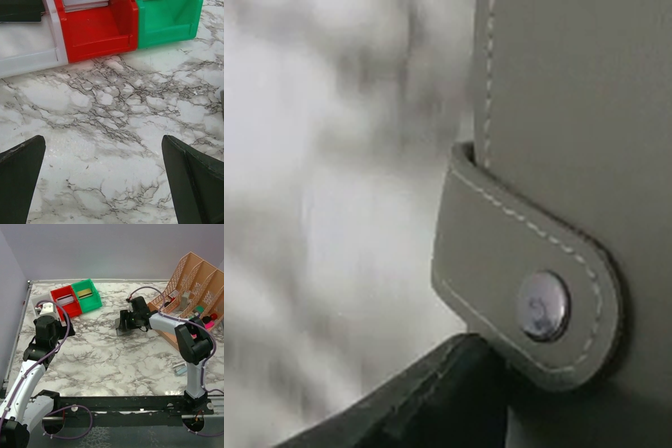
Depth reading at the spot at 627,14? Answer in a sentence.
I'd estimate 5 inches.

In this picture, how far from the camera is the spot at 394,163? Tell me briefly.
Estimated at 7 inches.

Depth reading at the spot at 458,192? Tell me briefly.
Maybe 6 inches.

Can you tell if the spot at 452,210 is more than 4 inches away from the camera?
Yes

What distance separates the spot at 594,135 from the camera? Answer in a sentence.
It's 5 inches away.

